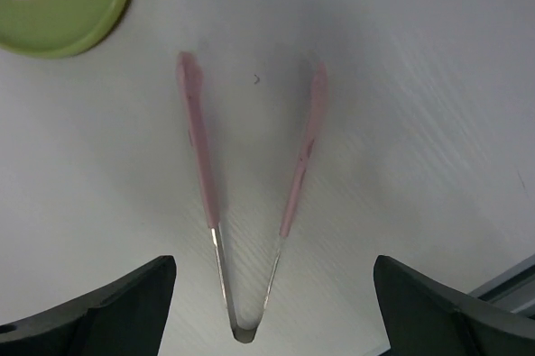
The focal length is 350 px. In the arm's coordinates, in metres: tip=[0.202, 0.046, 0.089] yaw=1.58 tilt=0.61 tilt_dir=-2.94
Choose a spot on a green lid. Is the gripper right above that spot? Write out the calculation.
Green lid: pixel (42, 28)
Where the gripper would land: (291, 217)
Offset right in the image ≈ -0.138 m
Offset up in the image ≈ 0.110 m
Image right, in the arm's axes = (cos(yaw), sin(yaw)) = (cos(1.58), sin(1.58)) = (-0.009, 1.000)
Image up, in the arm's axes = (-sin(yaw), cos(yaw)) = (-1.000, -0.009)
Move = offset right × image right + offset up × image up = -0.138 × (-0.009, 1.000) + 0.110 × (-1.000, -0.009) = (-0.109, -0.139) m
New position = tip + move = (0.202, 0.046) + (-0.109, -0.139) = (0.093, -0.093) m
Length of the move = √((-0.109)² + (-0.139)²) = 0.177 m
Lined up (within 0.02 m)? 0.177 ≥ 0.02, so no
